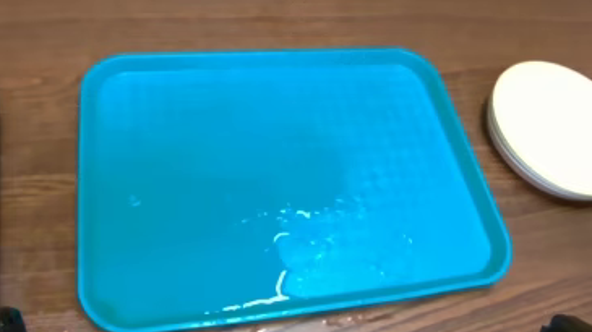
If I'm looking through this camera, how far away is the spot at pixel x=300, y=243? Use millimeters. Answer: 507 millimeters.
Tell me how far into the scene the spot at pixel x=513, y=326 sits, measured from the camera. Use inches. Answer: It's roughly 20.0 inches from the lens.
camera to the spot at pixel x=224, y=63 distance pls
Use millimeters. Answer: About 597 millimeters.
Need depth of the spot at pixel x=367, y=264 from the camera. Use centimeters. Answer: Estimated at 51.0 centimeters.
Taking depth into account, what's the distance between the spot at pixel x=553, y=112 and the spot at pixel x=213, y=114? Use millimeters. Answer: I'd say 417 millimeters.
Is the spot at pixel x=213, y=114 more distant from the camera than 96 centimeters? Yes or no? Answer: no
